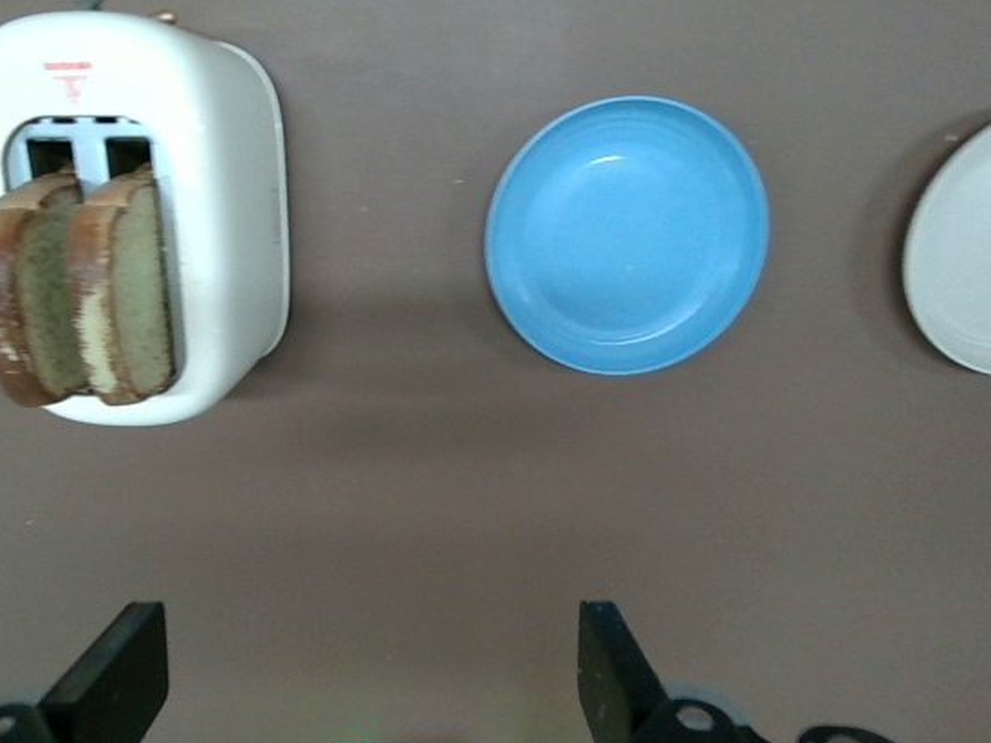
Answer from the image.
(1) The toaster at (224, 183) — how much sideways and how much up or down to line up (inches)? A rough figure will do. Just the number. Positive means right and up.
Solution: -4, +5
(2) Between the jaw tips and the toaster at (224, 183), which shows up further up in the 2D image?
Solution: the toaster at (224, 183)
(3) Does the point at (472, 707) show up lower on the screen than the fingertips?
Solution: yes
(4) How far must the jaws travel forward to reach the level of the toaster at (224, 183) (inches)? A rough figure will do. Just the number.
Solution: 9
